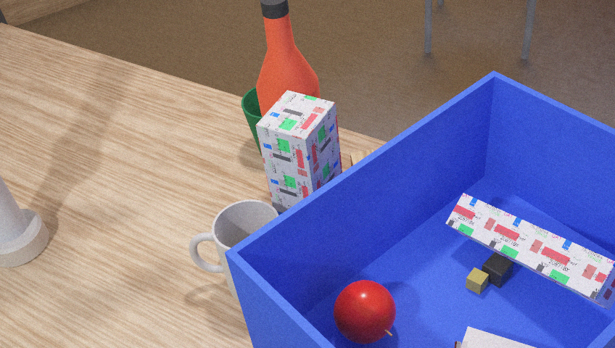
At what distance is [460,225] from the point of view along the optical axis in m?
0.79

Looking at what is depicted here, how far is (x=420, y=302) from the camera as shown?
2.559ft

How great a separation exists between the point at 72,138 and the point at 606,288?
81.3 cm

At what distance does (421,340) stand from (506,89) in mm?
311

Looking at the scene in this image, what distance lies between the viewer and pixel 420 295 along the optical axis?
0.79 m

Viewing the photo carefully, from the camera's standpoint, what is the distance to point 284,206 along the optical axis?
2.640 ft

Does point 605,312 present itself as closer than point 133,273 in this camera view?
Yes

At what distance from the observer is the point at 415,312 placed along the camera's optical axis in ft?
2.53

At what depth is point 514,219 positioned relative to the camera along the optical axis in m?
0.74

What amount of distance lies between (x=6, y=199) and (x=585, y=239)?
72.5 centimetres

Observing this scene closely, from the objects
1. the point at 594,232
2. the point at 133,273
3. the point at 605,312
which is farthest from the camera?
the point at 133,273

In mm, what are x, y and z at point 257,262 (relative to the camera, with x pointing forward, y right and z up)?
(676, -51, -90)

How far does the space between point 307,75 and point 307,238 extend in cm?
19.9

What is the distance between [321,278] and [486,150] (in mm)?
288

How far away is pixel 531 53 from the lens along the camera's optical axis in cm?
264.5

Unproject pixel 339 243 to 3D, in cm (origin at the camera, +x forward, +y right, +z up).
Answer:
(75.8, 3.6, -7.8)

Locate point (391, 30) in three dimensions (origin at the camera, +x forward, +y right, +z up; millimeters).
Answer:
(2871, 359, 614)

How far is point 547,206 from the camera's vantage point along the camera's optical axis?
848 millimetres

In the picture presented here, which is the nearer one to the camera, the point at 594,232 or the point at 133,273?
the point at 594,232

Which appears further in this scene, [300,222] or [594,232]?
[594,232]

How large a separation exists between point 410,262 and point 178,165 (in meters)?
0.39

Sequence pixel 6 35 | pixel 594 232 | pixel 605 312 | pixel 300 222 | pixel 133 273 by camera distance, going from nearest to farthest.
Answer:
1. pixel 300 222
2. pixel 605 312
3. pixel 594 232
4. pixel 133 273
5. pixel 6 35

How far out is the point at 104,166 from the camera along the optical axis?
102.2cm
